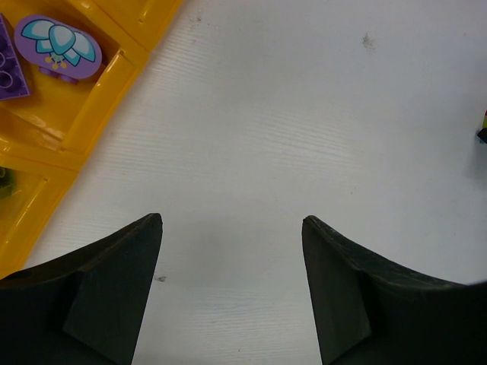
**how much further does the gripper need to advance to be level with the purple brick at x=14, y=87
Report lengths in centimetres.**
Around 13.3 centimeters forward.

**Which way must you shift to be aligned with the purple brick at x=14, y=87: left or right?**
Left.

**What is the fingertip distance to the orange-yellow tray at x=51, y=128? Report lengths in centimetres.**
Estimated at 22.0 centimeters.

